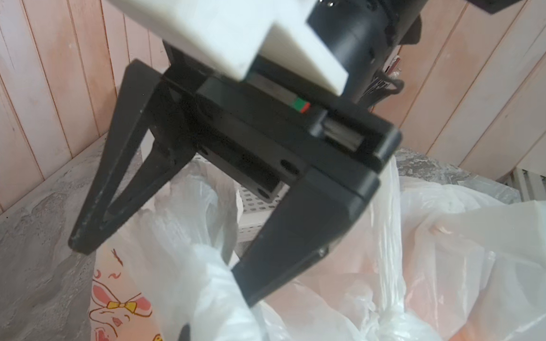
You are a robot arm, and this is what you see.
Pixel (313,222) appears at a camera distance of 10 centimetres.
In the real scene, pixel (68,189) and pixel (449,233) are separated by 51 centimetres, point to point.
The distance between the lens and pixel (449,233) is 39 centimetres.
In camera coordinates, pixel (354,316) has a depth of 26 centimetres.
